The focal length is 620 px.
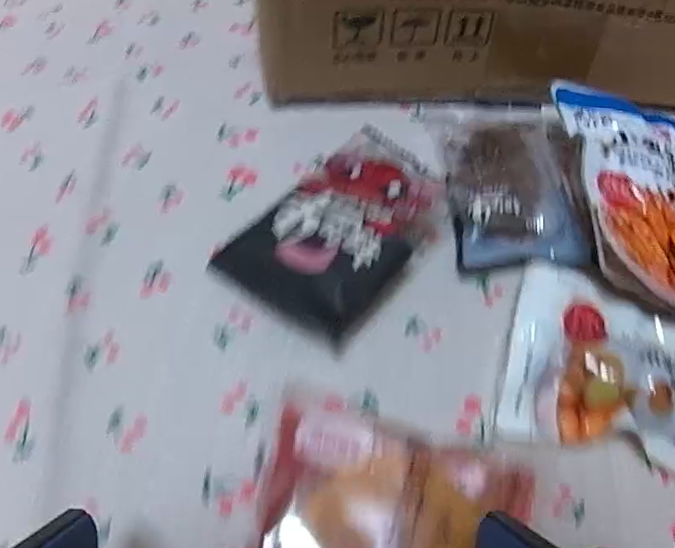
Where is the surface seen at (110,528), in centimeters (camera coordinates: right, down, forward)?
(-6.8, 7.5, 16.4)

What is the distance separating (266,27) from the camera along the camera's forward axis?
235mm

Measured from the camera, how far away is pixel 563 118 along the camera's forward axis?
0.242 m

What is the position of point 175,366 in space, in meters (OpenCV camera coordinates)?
(-0.053, 0.030, 0.197)

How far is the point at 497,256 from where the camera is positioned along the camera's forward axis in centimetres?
22.0

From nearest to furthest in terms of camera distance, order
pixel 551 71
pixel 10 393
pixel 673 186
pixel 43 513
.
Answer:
pixel 43 513
pixel 10 393
pixel 673 186
pixel 551 71

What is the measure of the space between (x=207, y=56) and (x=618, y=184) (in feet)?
0.651

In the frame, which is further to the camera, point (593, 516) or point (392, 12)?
point (392, 12)

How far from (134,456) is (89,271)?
0.075 m

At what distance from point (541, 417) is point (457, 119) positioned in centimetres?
13.5

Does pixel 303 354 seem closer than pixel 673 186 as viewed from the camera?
Yes

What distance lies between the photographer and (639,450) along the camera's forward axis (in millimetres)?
189

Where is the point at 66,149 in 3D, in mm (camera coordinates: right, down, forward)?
(-118, -59, 252)

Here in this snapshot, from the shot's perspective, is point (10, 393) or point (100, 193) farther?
point (100, 193)

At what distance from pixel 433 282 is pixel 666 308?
0.284 ft

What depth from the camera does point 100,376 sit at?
193 millimetres

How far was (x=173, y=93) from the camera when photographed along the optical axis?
0.274 meters

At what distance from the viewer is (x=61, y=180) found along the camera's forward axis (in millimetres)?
241

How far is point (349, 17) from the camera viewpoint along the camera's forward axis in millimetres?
233

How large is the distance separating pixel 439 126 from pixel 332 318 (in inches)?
4.51

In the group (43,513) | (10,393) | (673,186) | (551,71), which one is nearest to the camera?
(43,513)

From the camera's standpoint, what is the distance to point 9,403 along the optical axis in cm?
18.4

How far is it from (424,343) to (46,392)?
0.129m
